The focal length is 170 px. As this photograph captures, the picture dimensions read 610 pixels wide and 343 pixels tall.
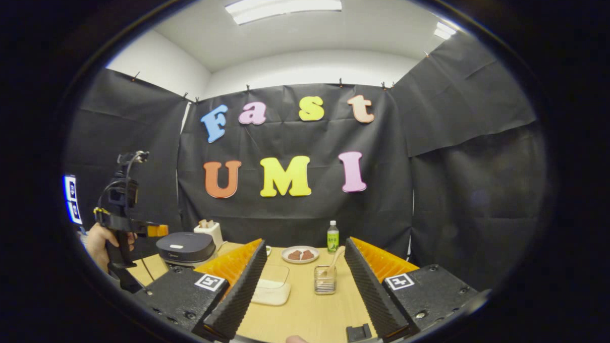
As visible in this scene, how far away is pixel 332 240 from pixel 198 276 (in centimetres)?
79.1

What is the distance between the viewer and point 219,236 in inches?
32.19

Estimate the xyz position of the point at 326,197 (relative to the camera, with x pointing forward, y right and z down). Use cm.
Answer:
(101.9, 13.7, 18.8)

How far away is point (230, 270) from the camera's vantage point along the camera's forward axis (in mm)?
84

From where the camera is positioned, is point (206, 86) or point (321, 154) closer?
point (321, 154)

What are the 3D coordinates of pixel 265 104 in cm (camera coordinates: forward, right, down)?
(115.6, -30.7, -60.6)

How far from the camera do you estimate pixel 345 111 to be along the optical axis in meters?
1.119

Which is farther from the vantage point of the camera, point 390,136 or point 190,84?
point 190,84

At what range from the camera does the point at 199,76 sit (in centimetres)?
156.3

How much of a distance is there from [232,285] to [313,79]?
1.523 metres

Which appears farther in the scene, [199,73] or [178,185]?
[199,73]

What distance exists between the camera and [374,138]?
1030 millimetres

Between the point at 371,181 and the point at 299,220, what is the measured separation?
558 mm

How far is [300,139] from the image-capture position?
1113 millimetres

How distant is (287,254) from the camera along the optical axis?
2.414 ft

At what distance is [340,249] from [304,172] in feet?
2.197

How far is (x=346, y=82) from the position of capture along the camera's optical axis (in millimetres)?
1173
